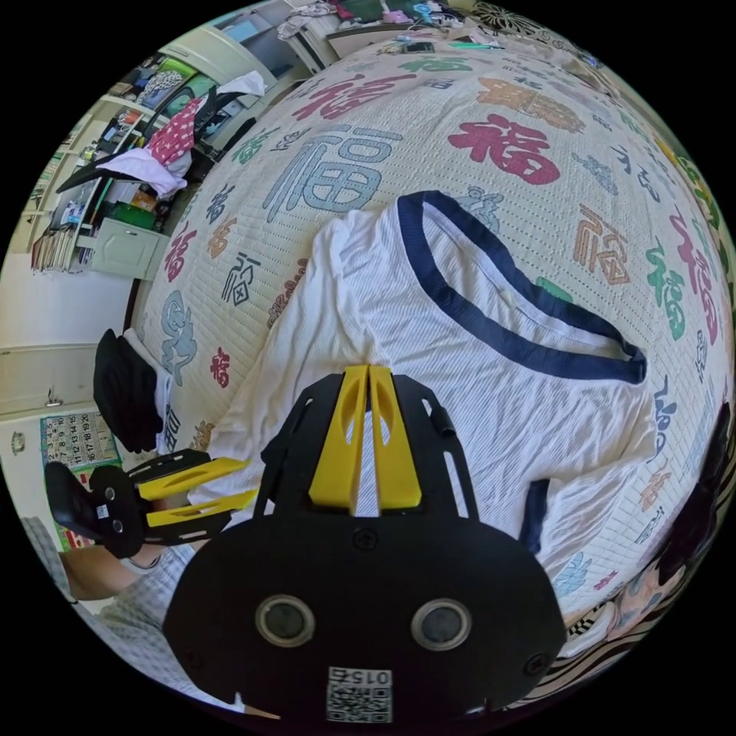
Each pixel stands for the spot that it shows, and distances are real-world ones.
**Question:** Judging from the image, how far is pixel (426, 241) from pixel (396, 469)?
**Answer:** around 15.1 centimeters

**Question:** What's the as-the-crow-flies distance from pixel (386, 479) to pixel (272, 261)?
**Answer:** around 21.2 centimeters

**Question:** Does pixel (269, 353) or pixel (426, 241) sit farther from the camera?
**Answer:** pixel (269, 353)

**Question:** Depth to pixel (386, 479), please.
**Answer:** around 6.4 centimeters

**Question:** Range to pixel (244, 422)?
**Answer:** around 19.3 centimeters

